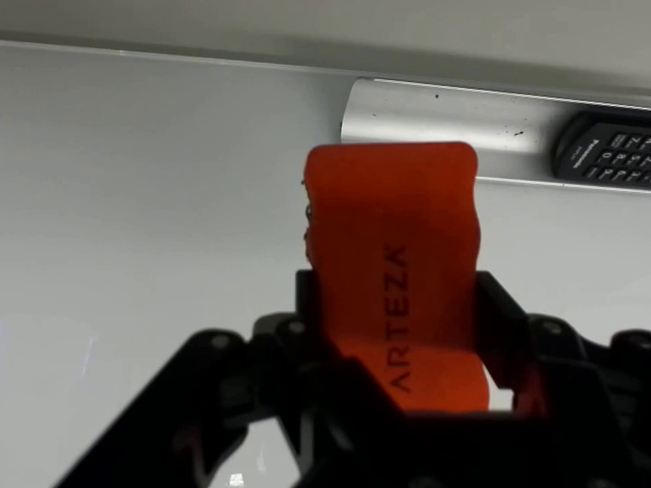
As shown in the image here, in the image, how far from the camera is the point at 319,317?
0.141m

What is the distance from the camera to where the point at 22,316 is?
0.336 m

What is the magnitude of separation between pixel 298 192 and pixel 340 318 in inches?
8.13

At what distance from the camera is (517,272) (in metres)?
0.375

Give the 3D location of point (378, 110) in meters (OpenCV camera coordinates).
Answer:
(0.035, -0.090, 0.340)

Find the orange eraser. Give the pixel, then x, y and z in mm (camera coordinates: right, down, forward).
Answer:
[390, 203], at (20, -13, 157)

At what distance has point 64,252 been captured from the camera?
336 mm

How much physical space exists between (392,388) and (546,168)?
277 millimetres

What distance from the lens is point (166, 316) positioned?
0.346m

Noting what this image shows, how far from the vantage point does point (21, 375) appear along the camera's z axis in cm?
33.8

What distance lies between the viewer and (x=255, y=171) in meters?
0.349

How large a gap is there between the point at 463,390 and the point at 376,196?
6.5 cm

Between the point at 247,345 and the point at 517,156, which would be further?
the point at 517,156

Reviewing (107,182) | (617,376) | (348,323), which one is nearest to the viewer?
(617,376)

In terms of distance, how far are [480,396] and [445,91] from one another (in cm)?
22.5

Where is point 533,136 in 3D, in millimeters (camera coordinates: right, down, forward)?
(149, -77, 367)

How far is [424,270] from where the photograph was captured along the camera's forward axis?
0.156 meters
